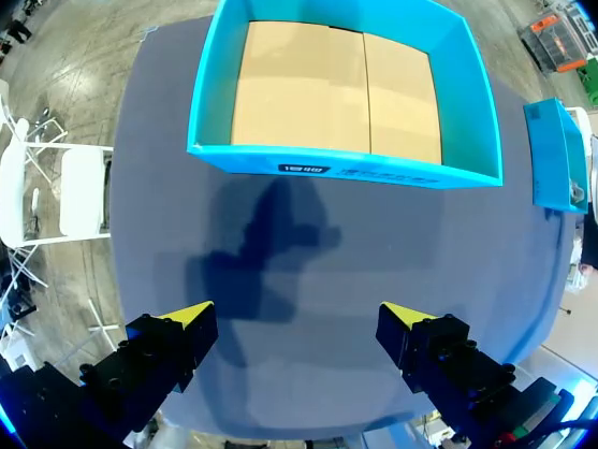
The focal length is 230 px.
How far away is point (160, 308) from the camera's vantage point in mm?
330

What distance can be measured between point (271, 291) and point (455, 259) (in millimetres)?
350

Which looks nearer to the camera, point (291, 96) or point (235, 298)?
point (291, 96)

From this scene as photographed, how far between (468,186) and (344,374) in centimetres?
39.9

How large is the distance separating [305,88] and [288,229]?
220 millimetres

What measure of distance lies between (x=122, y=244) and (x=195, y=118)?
29.2cm

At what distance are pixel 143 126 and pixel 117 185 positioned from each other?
4.44 inches

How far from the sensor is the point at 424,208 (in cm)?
34.5

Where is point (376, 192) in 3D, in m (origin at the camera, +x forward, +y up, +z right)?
(0.335, 0.049, 0.120)

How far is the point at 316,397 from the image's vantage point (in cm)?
37.3

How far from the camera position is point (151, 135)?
0.298 meters

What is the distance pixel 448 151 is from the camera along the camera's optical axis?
0.318 metres

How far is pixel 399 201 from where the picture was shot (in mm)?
340

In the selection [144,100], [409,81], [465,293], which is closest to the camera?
[144,100]

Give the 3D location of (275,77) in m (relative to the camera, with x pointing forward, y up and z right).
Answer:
(0.300, 0.228, -0.037)

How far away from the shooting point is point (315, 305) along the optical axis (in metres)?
0.348

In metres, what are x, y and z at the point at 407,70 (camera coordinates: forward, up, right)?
(0.312, 0.283, 0.201)

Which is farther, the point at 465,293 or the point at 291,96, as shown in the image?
the point at 465,293

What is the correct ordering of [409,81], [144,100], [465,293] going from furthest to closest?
[465,293]
[409,81]
[144,100]

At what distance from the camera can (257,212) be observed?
1.068ft

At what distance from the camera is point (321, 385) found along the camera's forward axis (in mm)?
369

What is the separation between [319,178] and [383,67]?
0.796 feet

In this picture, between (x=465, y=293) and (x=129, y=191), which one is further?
(x=465, y=293)
